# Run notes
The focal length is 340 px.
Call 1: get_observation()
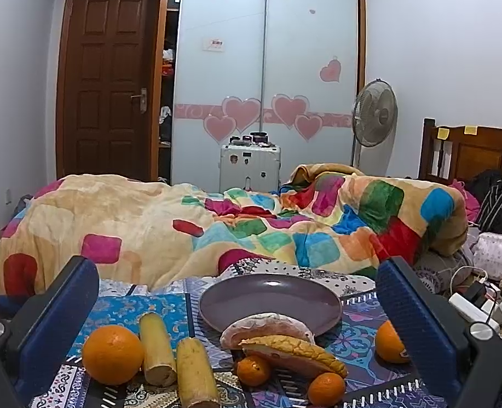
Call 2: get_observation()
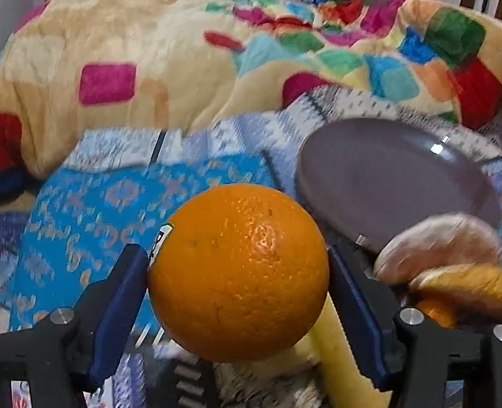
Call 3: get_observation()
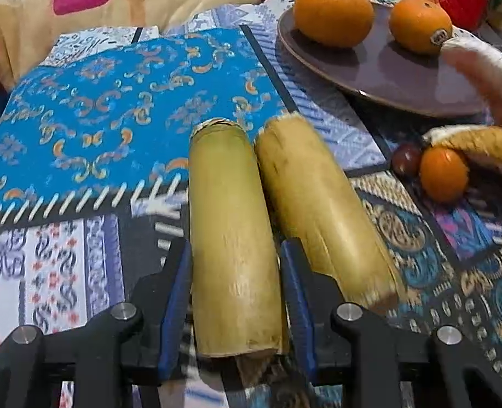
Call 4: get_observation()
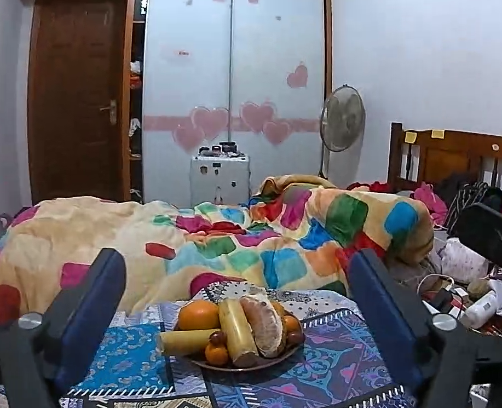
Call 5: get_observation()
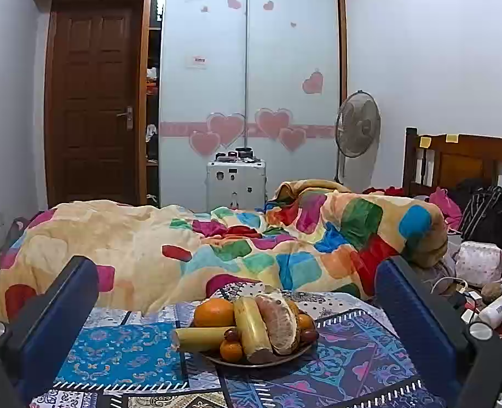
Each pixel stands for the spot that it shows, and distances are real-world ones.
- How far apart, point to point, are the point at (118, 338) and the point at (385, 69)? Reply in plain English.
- About 218 centimetres, straight-line.
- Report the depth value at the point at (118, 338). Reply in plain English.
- Roughly 48 centimetres from the viewpoint.
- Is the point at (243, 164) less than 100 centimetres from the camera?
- no
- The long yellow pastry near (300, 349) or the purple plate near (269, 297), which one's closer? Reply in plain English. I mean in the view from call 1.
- Closer: the long yellow pastry
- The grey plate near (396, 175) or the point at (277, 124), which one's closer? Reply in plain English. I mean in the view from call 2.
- It looks like the grey plate near (396, 175) is nearer.
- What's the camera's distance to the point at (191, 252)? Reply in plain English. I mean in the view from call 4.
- It's 84 centimetres away.
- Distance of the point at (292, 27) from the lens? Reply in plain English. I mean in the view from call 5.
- Close to 227 centimetres.
